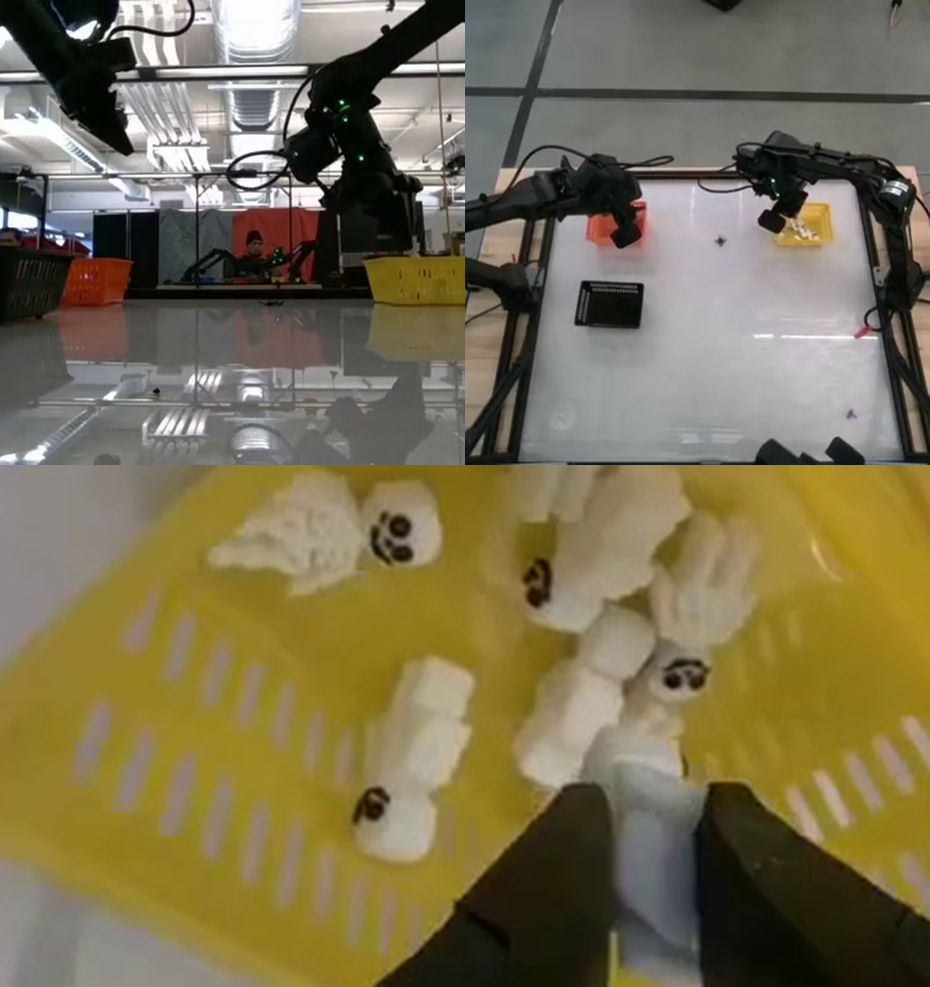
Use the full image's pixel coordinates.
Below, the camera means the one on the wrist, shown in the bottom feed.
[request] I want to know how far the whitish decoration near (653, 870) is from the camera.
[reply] Depth: 9.9 centimetres.
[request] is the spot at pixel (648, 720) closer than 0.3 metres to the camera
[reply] yes
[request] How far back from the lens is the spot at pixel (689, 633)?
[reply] The camera is 16.7 centimetres from the spot at pixel (689, 633).
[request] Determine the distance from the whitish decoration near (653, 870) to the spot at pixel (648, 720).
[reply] They're about 8.6 centimetres apart.
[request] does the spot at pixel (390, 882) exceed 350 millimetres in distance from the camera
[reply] no
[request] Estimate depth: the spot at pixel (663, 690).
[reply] Estimated at 17.5 centimetres.
